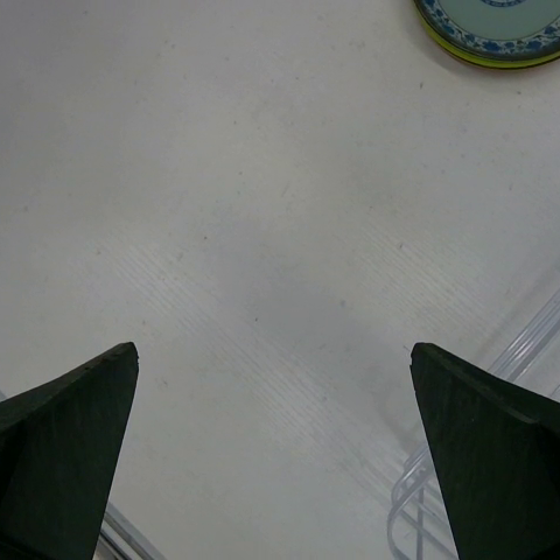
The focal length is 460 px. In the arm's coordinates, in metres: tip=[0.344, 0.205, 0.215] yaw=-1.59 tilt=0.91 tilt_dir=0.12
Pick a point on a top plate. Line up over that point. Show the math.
Top plate: pixel (485, 32)
Spot straight below the gripper: (324, 327)
Error right in the image ≈ 0.125 m
Error up in the image ≈ 0.218 m
Image right, in the arm's axes = (cos(yaw), sin(yaw)) = (cos(-1.59), sin(-1.59)) = (-0.019, -1.000)
Image up, in the arm's axes = (-sin(yaw), cos(yaw)) = (1.000, -0.019)
Move = error right * image right + error up * image up = 0.125 * (-0.019, -1.000) + 0.218 * (1.000, -0.019) = (0.216, -0.129) m
New position = tip + move = (0.344, 0.205) + (0.216, -0.129) = (0.560, 0.076) m
Length of the move = sqrt(0.216^2 + (-0.129)^2) = 0.252 m
Lined up already (within 0.02 m)? 0.252 >= 0.02, so no
